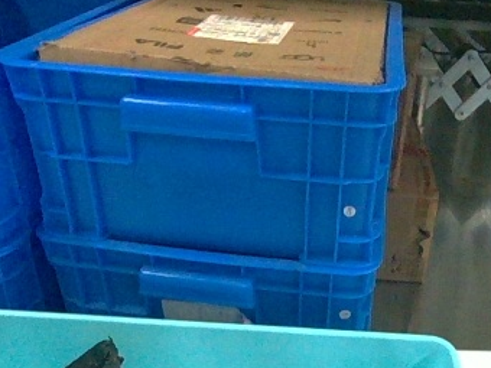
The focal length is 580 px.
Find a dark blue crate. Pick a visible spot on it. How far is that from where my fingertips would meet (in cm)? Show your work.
Where the fingertips would meet: pixel (358, 364), depth ≈ 10.1 cm
Dark blue crate: pixel (107, 277), depth ≈ 54.1 cm
Ahead = object depth - fingertip depth = 54.1 - 10.1 = 44.0 cm
Right of the fingertips ≈ -19.5 cm
Down from the fingertips ≈ 1.8 cm
Distance = sqrt(ahead^2 + right^2 + down^2) = sqrt(44.0^2 + (-19.5)^2 + 1.8^2) = 48.2 cm
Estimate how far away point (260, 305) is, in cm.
52.8
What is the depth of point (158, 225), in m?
0.512
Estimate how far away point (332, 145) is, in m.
0.450
